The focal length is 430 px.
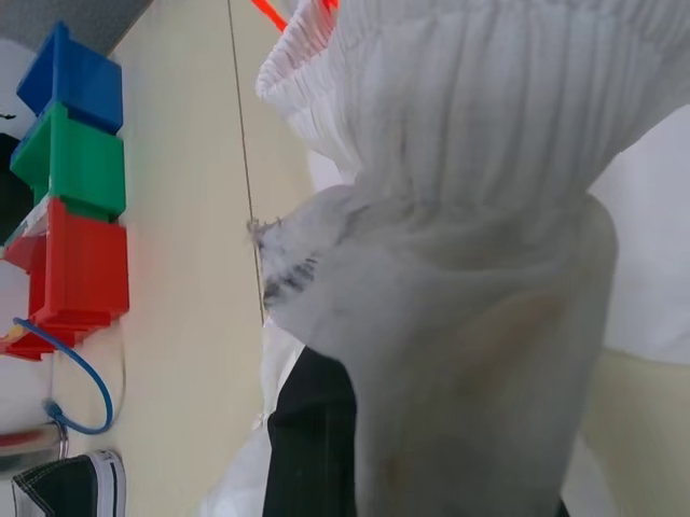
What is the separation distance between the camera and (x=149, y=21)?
52.9cm

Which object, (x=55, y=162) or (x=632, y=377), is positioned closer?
(x=632, y=377)

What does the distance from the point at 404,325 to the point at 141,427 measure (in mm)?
364

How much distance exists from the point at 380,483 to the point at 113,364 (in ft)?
1.44

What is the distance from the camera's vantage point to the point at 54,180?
42.3cm

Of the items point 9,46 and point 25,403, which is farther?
point 9,46

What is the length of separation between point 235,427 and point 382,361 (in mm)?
236

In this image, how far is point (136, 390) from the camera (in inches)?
15.73

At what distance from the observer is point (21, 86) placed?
22.35 inches

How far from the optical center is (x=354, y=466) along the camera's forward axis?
2.77 inches

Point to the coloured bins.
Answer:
[70, 183]

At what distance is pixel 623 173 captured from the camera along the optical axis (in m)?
0.17

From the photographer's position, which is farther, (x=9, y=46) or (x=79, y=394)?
(x=9, y=46)

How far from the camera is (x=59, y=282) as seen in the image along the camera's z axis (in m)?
0.39

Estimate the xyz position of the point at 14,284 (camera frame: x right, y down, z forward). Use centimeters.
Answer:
(-40.5, 2.8, 51.3)

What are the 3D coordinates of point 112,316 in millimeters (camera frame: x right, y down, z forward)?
(-242, 57, 438)

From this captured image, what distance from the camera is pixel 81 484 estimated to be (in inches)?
14.74

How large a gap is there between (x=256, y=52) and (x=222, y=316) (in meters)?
0.23
